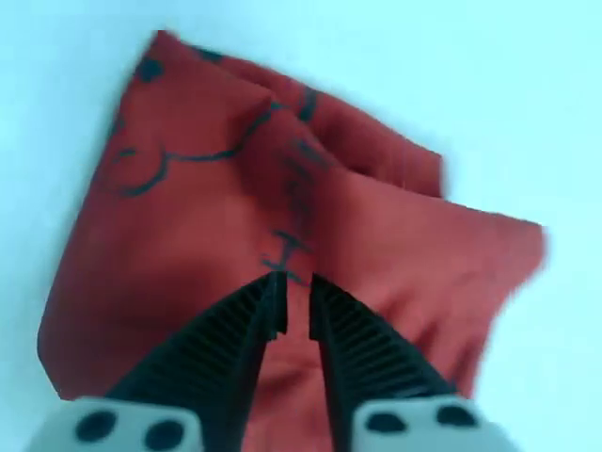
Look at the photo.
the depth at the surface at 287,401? Roughly 18.0 centimeters from the viewpoint.
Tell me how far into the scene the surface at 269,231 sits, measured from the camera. Roughly 17.6 centimeters from the viewpoint.
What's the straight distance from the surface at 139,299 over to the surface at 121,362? Looks like 2.6 centimeters.
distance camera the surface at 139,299 17.0 centimeters.
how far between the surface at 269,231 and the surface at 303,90 5.9 centimeters
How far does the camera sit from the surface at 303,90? Roughly 17.3 centimeters.
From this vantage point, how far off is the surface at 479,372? 18.4 centimeters.
